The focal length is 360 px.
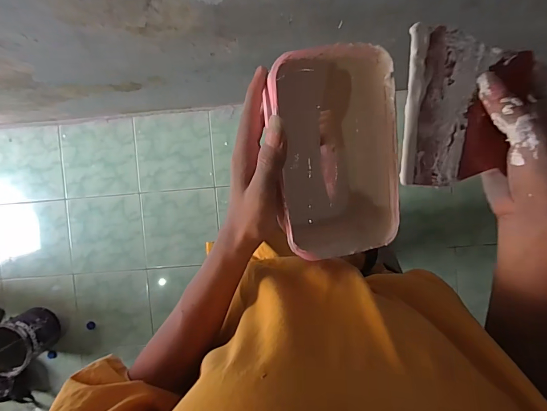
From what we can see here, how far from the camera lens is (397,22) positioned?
27.89 inches

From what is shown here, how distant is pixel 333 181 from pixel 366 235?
0.07m

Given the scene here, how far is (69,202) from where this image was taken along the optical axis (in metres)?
1.37

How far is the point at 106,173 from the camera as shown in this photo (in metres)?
1.37

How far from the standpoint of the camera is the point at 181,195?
4.410 ft

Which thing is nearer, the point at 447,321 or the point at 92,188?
the point at 447,321

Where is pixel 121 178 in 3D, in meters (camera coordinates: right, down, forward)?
(-0.596, -0.104, 1.372)

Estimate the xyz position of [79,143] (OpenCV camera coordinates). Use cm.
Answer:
(-75.8, -24.3, 136.1)

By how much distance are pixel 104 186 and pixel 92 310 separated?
1.615 ft

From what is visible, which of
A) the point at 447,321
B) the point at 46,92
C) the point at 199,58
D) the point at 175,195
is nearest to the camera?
the point at 447,321

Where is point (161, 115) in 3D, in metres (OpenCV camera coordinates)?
(-0.423, -0.340, 1.321)

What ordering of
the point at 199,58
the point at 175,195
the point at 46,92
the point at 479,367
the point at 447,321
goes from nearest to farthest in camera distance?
1. the point at 479,367
2. the point at 447,321
3. the point at 199,58
4. the point at 46,92
5. the point at 175,195

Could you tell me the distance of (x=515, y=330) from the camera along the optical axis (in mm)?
343

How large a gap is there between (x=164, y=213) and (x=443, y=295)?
1173 millimetres

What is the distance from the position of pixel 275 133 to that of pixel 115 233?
4.160 feet

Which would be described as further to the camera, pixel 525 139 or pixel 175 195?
pixel 175 195

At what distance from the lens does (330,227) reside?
0.38m

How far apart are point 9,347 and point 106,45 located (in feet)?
3.96

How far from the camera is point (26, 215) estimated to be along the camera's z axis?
4.641ft

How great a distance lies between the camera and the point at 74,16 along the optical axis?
59.2 centimetres

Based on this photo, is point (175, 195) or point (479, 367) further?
point (175, 195)

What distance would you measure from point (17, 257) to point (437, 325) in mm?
1579

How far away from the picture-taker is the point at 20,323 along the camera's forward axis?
1.24 metres
